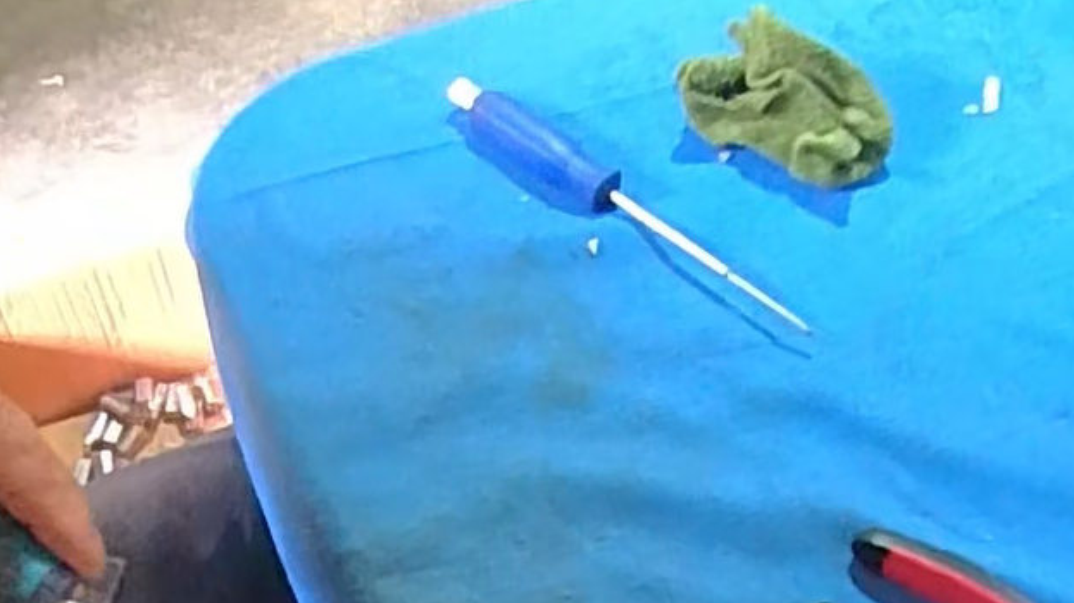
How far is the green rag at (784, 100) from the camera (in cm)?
47.4
